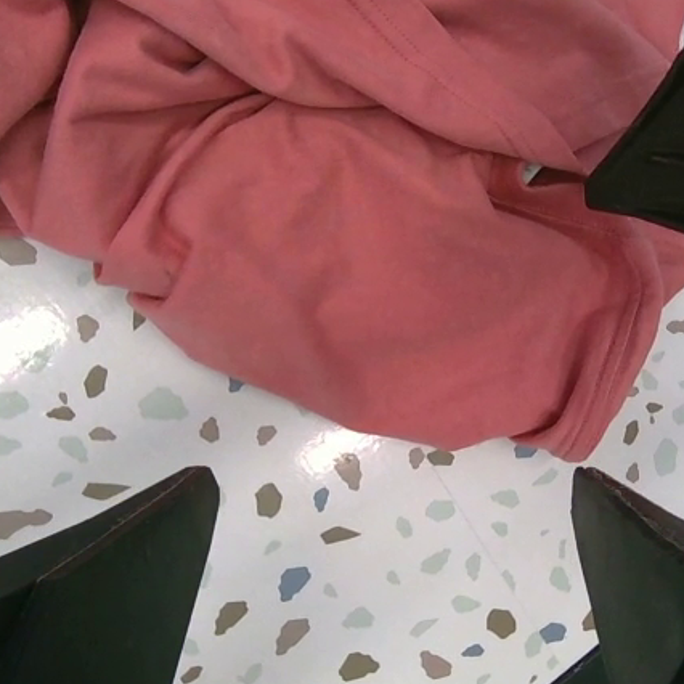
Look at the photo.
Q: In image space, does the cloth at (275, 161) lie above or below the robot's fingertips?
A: The cloth at (275, 161) appears above the robot's fingertips in the picture.
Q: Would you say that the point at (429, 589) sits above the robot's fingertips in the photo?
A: No.
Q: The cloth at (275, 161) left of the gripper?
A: yes
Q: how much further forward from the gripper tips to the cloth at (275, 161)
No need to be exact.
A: In the pointing direction, the distance still to close between the jaws and the cloth at (275, 161) is 0.14 metres.
